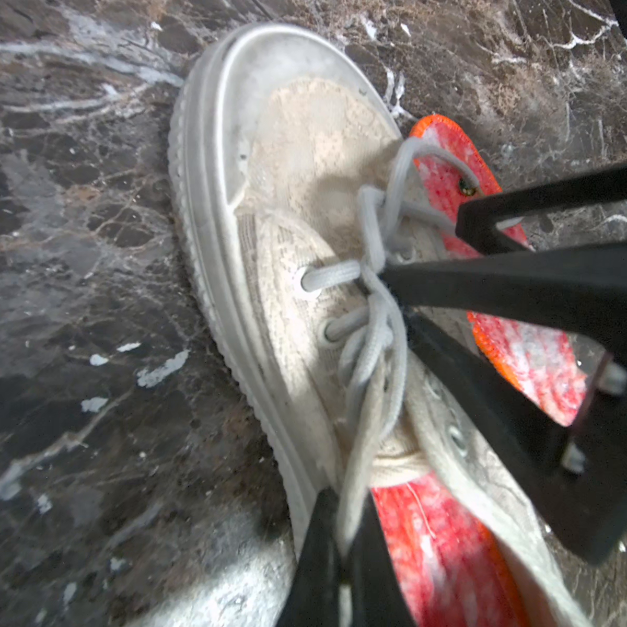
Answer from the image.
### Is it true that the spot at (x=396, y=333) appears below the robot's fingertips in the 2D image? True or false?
False.

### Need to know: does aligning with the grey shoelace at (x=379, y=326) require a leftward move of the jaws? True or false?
False.

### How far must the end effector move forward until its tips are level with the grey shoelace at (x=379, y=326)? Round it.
Roughly 2 cm.

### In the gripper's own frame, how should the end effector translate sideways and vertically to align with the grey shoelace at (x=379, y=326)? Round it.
Right 1 cm, up 4 cm.

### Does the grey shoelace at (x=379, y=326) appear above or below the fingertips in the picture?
Above.

